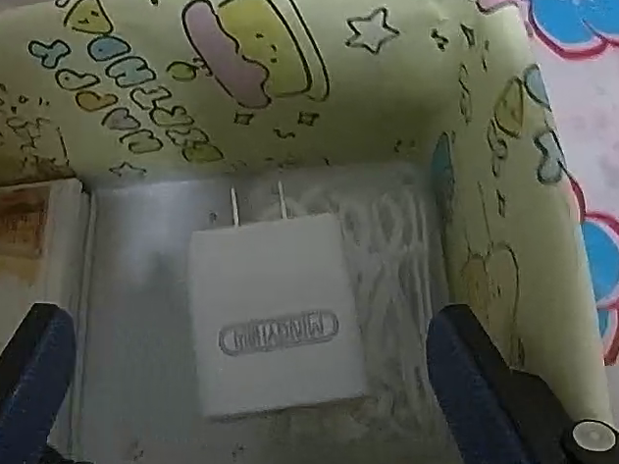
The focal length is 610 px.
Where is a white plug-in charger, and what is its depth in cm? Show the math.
Pixel: (277, 312)
Opposite edges: (259, 221), (286, 410)
Span in pixels = √((286 - 259)² + (410 - 221)²) = 191 px
Physical span ≈ 4.5 cm
Distance = focal length × physical span / span in pixels = 610 × 4.5 / 191 = 14.4 cm
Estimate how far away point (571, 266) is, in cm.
9.6
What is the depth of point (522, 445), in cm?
7.3
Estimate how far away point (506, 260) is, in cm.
12.0
